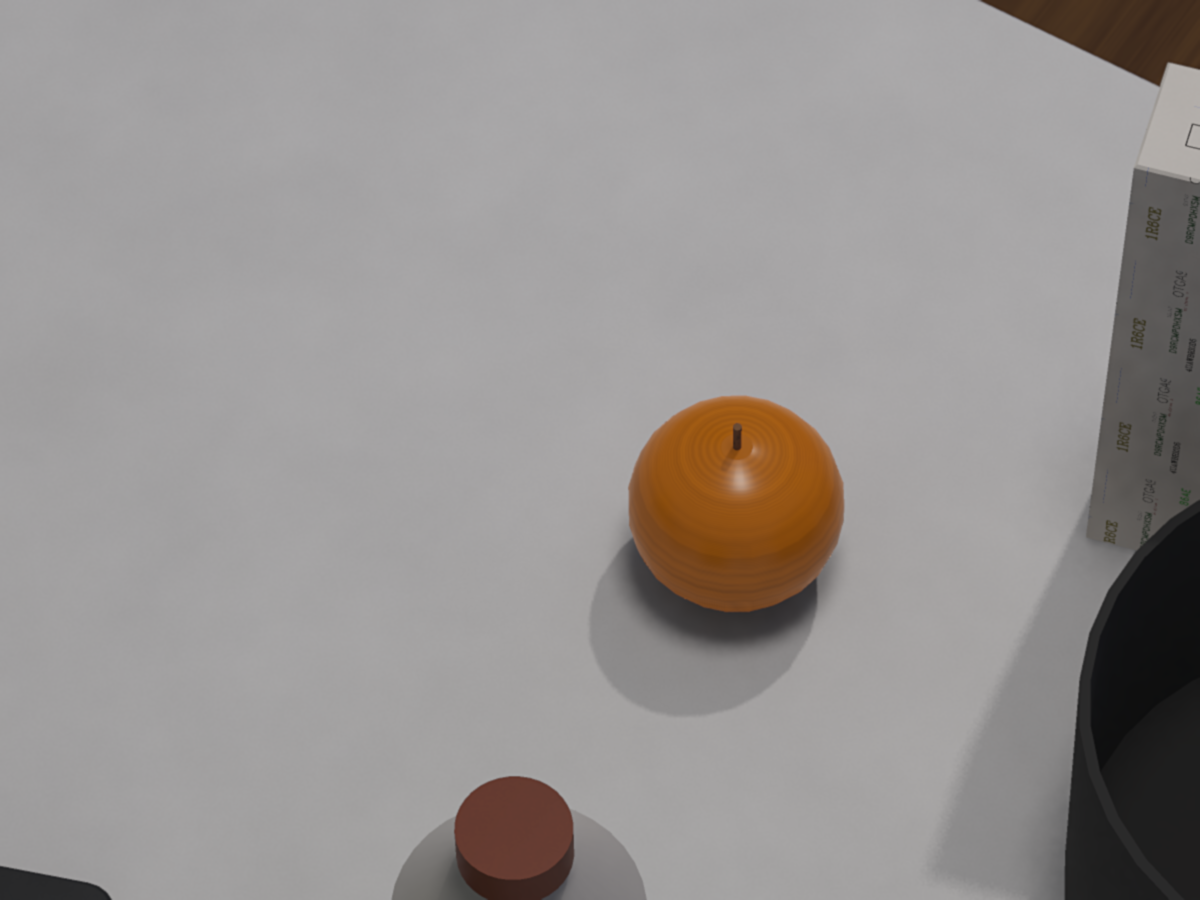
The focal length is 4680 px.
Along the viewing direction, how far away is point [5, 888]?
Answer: Roughly 1.32 metres.
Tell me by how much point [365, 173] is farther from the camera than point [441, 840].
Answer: Roughly 0.27 metres.
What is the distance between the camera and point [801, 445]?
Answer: Roughly 1.35 metres.
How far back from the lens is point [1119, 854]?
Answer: Roughly 1.23 metres.
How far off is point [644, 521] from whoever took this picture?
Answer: Roughly 1.35 metres.
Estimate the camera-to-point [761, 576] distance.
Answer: Roughly 1.34 metres.
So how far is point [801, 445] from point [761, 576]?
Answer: Roughly 0.04 metres.
